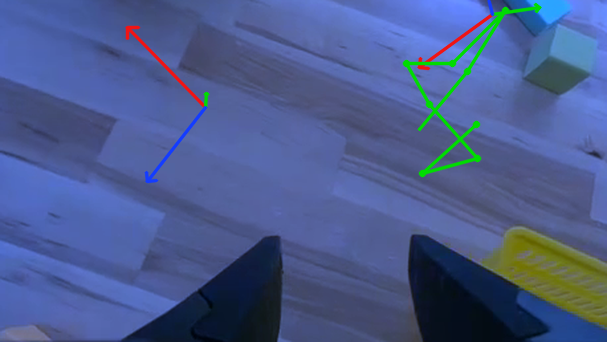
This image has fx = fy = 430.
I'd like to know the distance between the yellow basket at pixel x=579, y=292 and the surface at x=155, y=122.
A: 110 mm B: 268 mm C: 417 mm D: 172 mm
B: 268 mm
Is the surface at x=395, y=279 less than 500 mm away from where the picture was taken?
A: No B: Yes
B: Yes
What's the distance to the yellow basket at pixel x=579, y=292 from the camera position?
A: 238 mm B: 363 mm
A: 238 mm
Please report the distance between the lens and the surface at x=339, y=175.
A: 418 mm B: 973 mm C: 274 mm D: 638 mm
C: 274 mm
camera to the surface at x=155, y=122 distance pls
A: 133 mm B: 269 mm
B: 269 mm
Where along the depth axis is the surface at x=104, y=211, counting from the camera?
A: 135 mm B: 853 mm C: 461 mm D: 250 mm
D: 250 mm
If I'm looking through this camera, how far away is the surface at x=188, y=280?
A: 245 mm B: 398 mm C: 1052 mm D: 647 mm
A: 245 mm
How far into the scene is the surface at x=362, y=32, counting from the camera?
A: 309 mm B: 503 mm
A: 309 mm
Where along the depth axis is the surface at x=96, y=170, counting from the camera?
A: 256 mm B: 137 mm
A: 256 mm
